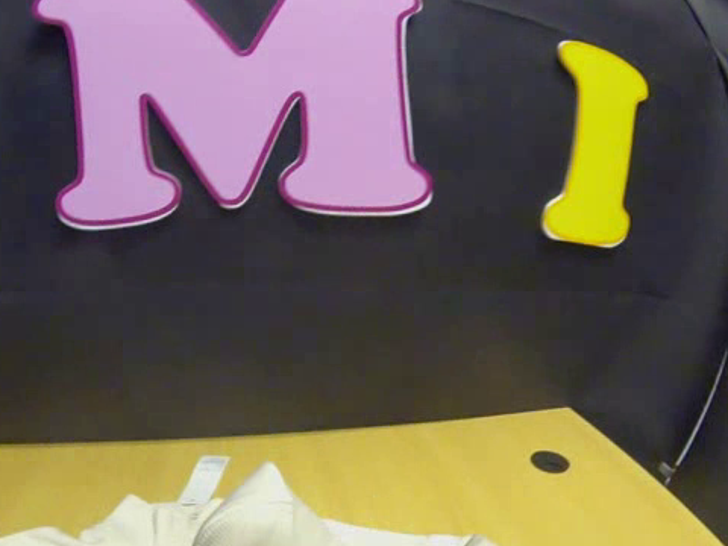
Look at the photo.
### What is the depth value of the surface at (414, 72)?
~0.470 meters

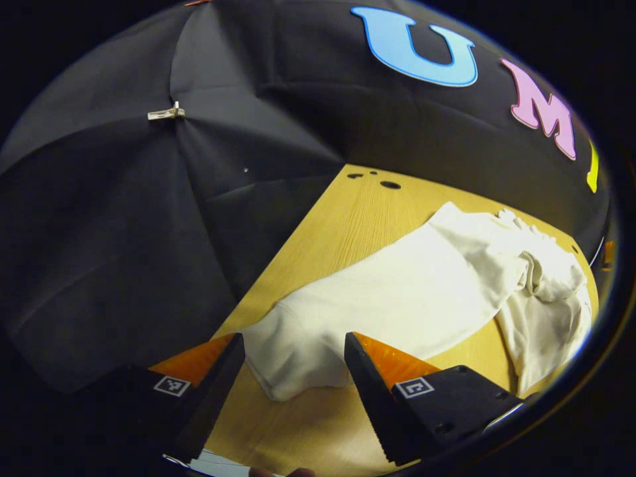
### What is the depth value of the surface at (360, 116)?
~0.469 meters

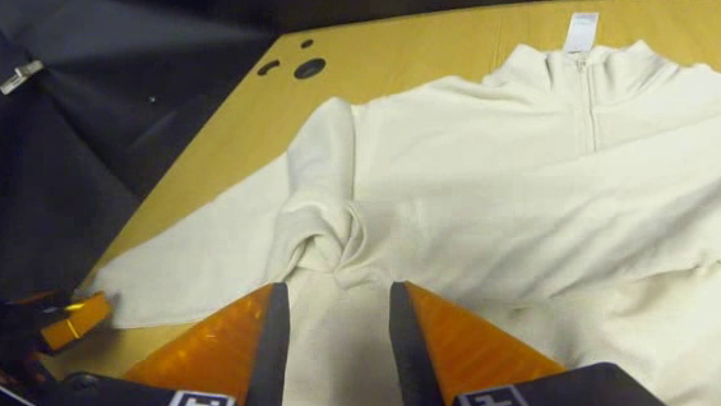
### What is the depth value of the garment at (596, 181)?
~0.311 meters

